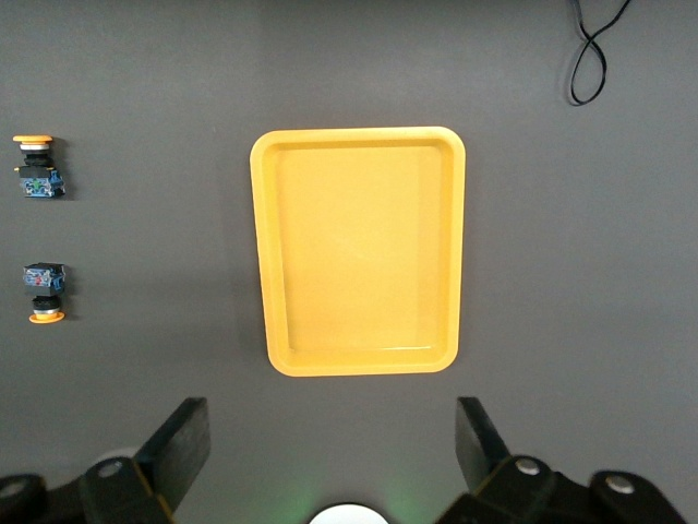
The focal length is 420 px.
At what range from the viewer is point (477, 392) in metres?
0.638

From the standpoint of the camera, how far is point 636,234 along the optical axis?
57.3 centimetres

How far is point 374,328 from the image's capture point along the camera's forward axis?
61.0 centimetres

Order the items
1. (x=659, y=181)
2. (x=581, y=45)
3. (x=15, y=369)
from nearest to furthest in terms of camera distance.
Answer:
(x=581, y=45)
(x=659, y=181)
(x=15, y=369)

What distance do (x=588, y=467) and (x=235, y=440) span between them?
56.9cm

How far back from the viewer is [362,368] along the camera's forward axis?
600 millimetres

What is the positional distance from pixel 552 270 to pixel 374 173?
0.283 m

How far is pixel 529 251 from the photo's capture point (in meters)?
0.579

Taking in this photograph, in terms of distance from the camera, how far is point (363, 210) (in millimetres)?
562

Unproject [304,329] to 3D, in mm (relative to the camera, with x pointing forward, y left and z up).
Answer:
(609, 68, -94)

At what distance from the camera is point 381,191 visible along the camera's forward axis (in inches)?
21.89

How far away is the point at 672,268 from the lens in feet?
1.922

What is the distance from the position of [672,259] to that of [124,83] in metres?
0.765

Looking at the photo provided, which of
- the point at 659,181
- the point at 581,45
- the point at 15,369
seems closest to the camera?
the point at 581,45

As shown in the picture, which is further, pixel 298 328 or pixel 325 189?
pixel 298 328

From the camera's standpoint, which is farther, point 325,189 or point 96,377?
point 96,377

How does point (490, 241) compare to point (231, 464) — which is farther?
point (231, 464)

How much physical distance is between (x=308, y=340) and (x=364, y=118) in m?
0.316

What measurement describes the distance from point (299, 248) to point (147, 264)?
21.4 cm

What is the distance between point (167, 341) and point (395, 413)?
1.175 feet

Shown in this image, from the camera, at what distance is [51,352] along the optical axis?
2.039ft

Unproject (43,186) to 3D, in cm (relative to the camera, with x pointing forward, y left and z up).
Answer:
(53.2, 39.4, 9.9)

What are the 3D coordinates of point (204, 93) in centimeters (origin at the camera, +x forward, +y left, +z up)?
(52.6, 18.5, 21.3)
